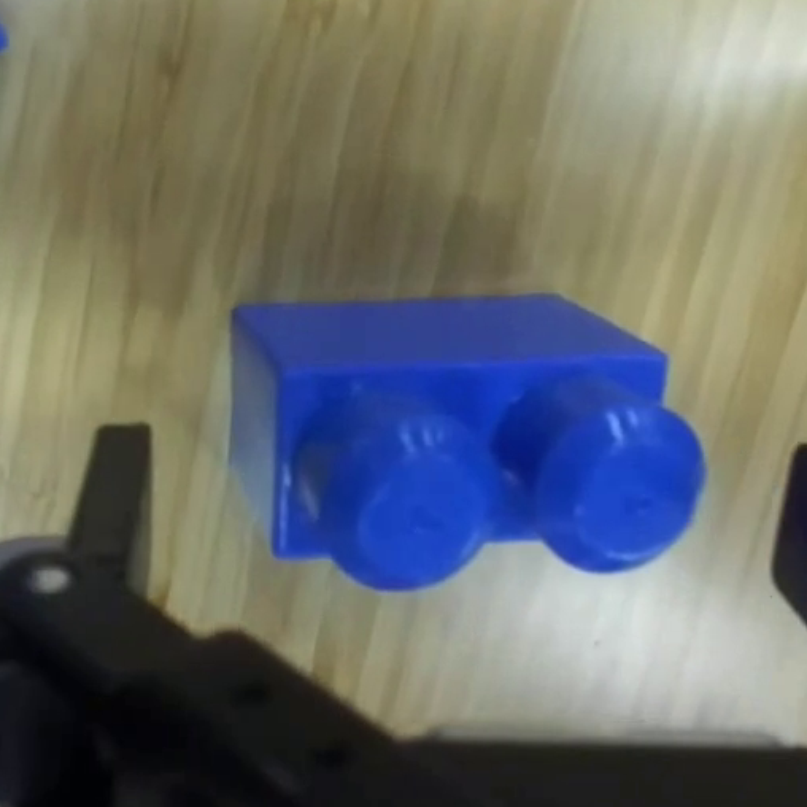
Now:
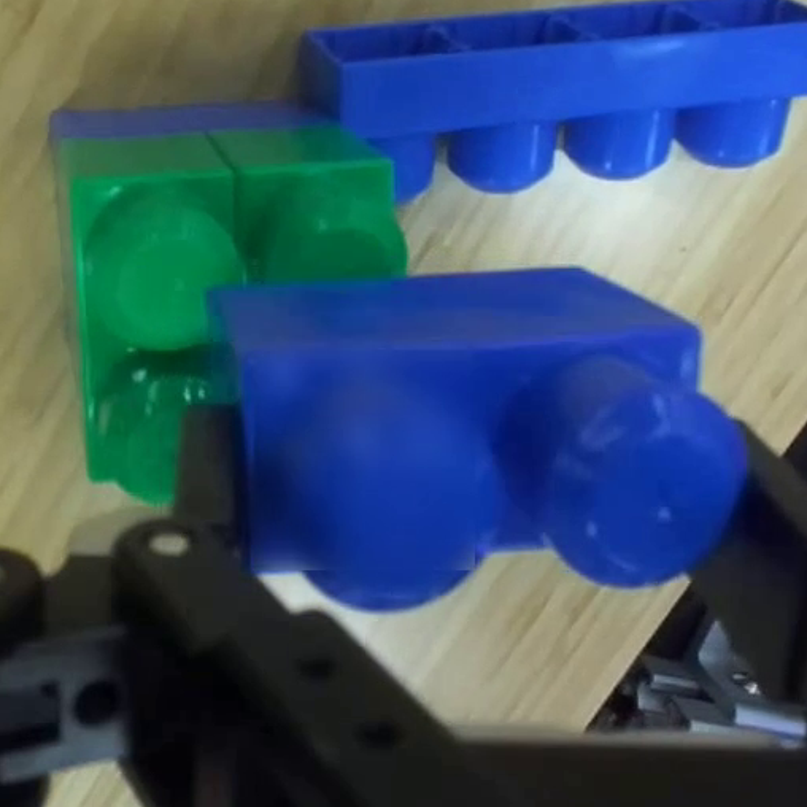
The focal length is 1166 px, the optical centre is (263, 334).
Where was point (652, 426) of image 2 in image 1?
moved
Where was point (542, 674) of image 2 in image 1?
out of view
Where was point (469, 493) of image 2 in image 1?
moved
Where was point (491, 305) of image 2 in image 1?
moved
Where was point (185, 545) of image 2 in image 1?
on the gripper
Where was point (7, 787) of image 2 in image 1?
on the gripper
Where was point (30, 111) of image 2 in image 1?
out of view
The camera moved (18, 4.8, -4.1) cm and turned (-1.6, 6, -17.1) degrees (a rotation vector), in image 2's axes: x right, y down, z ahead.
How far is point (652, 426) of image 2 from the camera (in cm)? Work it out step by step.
Match in image 1: it moved, so can't triangulate
Depth by eye: about 14.1 cm
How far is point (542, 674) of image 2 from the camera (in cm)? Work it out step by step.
Match in image 1: out of view, so can't triangulate
Depth by eye: about 37.9 cm
